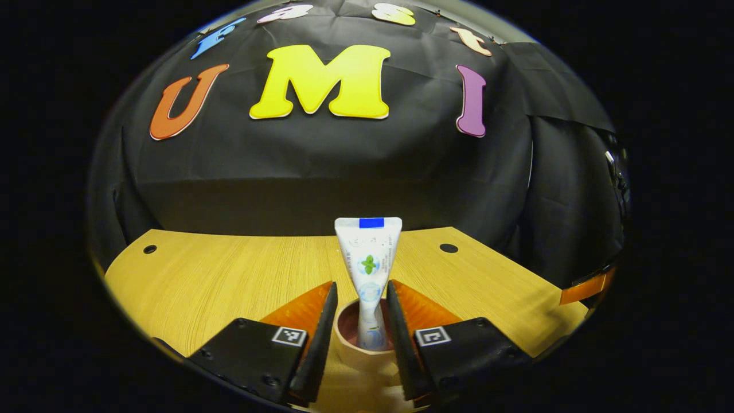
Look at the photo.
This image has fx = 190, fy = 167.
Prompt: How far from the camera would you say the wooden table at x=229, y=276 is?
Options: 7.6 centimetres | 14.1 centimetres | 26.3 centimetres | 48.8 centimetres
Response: 26.3 centimetres

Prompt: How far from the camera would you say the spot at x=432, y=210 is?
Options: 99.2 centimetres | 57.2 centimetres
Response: 57.2 centimetres

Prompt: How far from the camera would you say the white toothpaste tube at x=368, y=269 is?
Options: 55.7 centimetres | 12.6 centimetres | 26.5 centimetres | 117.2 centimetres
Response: 12.6 centimetres

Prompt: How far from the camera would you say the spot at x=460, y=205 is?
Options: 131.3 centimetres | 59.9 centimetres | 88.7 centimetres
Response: 59.9 centimetres

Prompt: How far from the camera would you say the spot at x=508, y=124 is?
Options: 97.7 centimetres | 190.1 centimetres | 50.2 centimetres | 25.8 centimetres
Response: 50.2 centimetres

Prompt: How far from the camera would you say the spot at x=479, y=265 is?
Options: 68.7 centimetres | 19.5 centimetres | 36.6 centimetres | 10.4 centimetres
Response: 36.6 centimetres

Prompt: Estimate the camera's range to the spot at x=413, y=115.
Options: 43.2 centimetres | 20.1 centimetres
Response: 43.2 centimetres

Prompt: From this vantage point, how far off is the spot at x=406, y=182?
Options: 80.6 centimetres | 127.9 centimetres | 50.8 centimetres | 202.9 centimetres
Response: 50.8 centimetres

